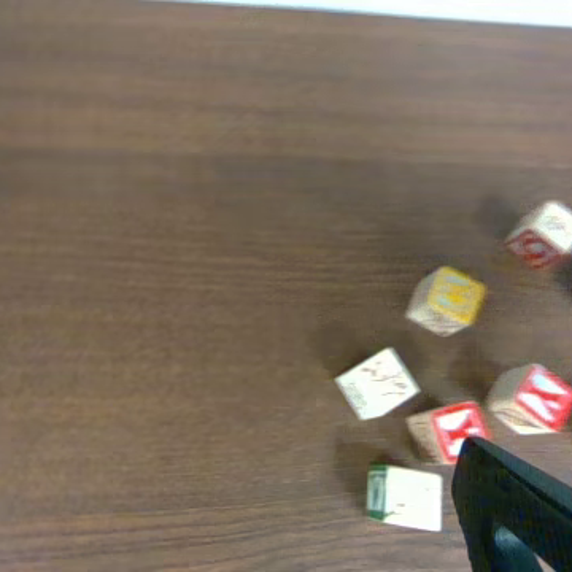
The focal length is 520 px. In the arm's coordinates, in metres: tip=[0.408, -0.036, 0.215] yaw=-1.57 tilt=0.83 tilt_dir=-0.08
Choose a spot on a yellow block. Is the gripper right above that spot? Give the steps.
Yellow block: pixel (456, 294)
Spot straight below the gripper: (182, 480)
Error right in the image ≈ 0.170 m
Error up in the image ≈ 0.111 m
Image right, in the arm's axes = (cos(yaw), sin(yaw)) = (cos(-1.57), sin(-1.57)) = (0.001, -1.000)
Image up, in the arm's axes = (-sin(yaw), cos(yaw)) = (1.000, 0.001)
Move = error right · image right + error up · image up = 0.170 · (0.001, -1.000) + 0.111 · (1.000, 0.001) = (0.111, -0.170) m
Target = tip + move = (0.408, -0.036) + (0.111, -0.170) = (0.519, -0.206) m
Distance to move = √(0.111² + (-0.170)²) = 0.203 m
Lined up (within 0.02 m)? 0.203 ≥ 0.02, so no
